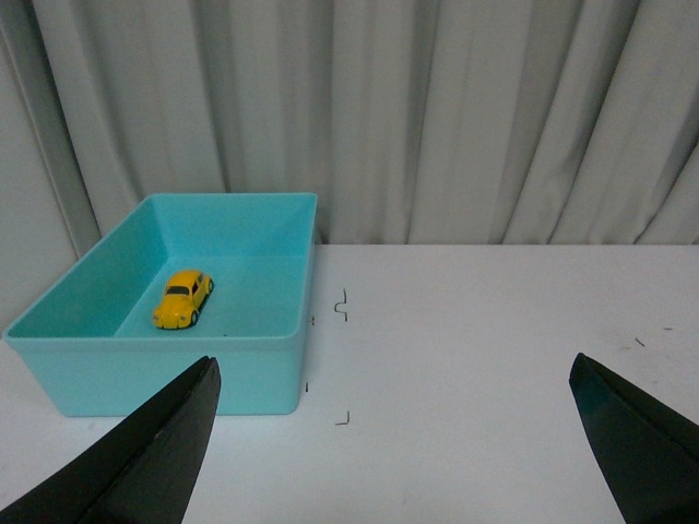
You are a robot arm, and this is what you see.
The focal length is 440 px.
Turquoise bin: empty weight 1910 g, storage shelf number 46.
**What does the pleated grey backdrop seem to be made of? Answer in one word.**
Fabric

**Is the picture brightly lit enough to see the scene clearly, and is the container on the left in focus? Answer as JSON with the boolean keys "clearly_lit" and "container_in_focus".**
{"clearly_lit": true, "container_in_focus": true}

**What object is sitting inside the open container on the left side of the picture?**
It is a yellow toy car.

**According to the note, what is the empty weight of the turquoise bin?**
1910 g

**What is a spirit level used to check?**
A spirit level is used to check whether a surface is perfectly horizontal or vertical.

**How wide is the yellow beetle toy located at (181, 300) from the gripper's point of view? Round it.**
Maybe 5 centimeters.

**Which one is closer up, the yellow beetle toy located at (181, 300) or the turquoise bin located at (284, 360)?**
The turquoise bin is in front.

